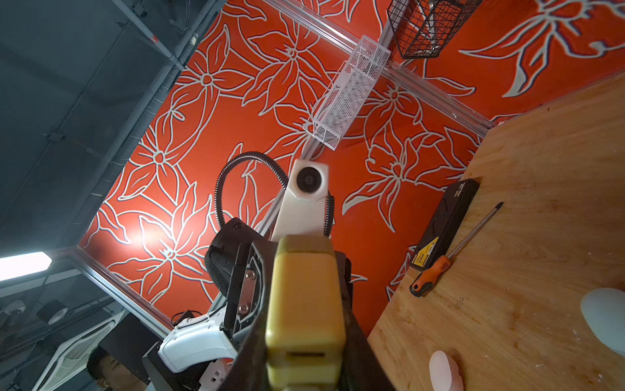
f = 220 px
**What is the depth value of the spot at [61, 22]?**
Around 185.3 cm.

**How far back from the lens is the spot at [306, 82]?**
Around 72.7 cm.

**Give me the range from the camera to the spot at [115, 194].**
Around 73.0 cm.

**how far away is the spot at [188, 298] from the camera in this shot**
Around 70.3 cm.

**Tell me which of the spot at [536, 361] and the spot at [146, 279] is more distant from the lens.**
The spot at [146, 279].

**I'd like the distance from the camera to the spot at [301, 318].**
Around 7.0 cm.

